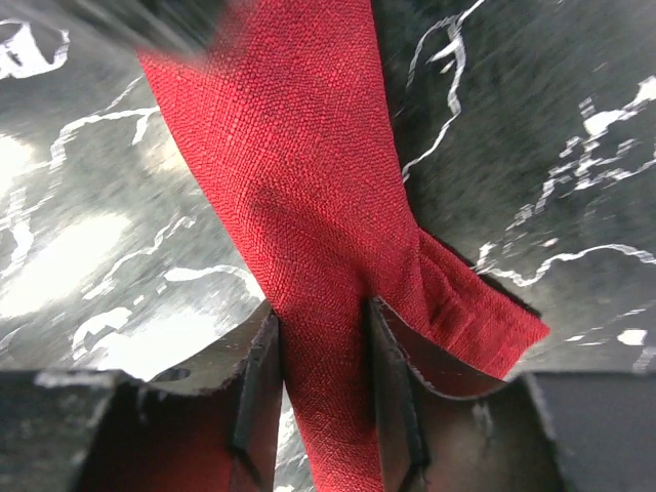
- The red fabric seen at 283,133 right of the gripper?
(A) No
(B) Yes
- (A)
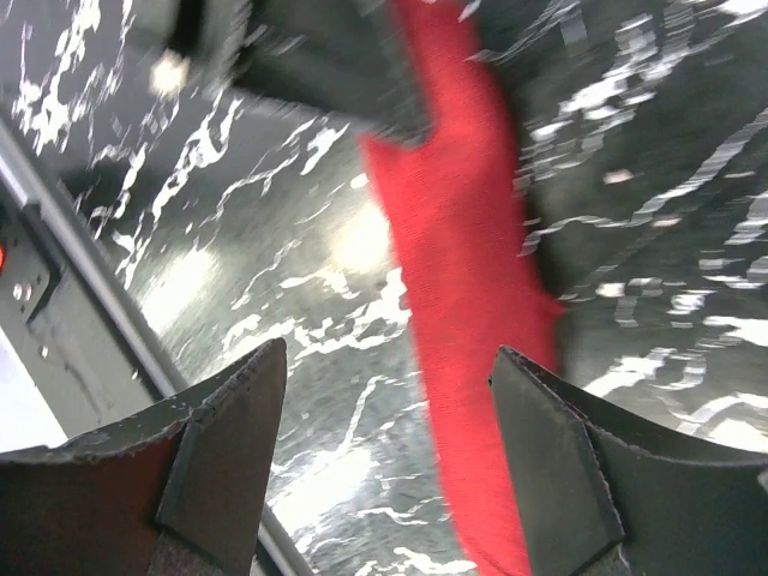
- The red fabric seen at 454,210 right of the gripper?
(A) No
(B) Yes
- (B)
